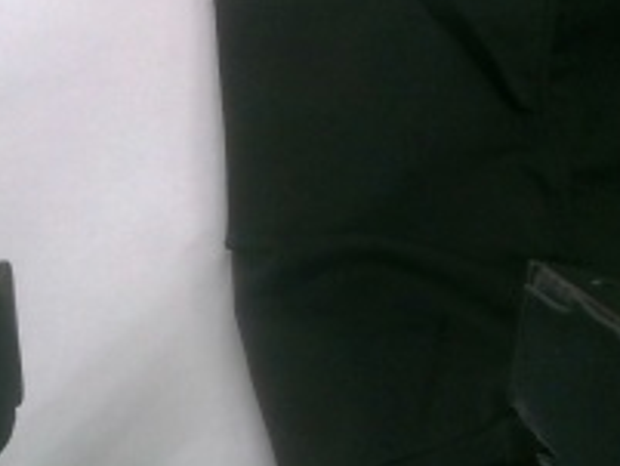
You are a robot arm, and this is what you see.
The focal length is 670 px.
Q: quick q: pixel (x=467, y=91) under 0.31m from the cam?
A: yes
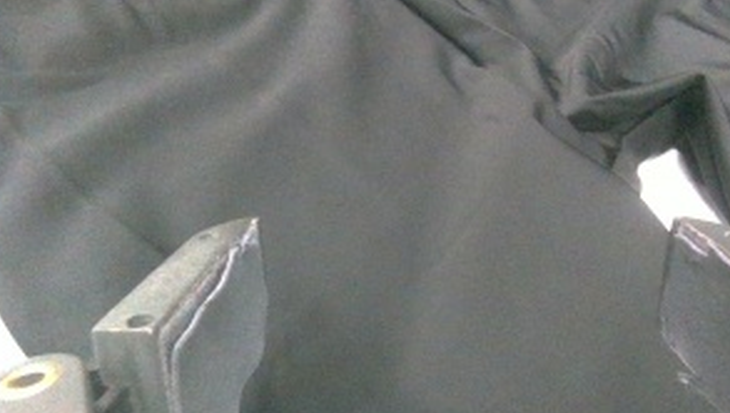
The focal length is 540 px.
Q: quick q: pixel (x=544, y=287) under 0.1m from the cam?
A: no
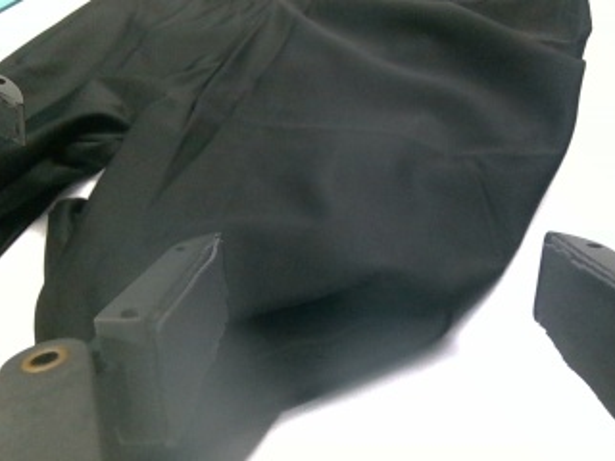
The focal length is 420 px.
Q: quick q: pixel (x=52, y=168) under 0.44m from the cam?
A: yes
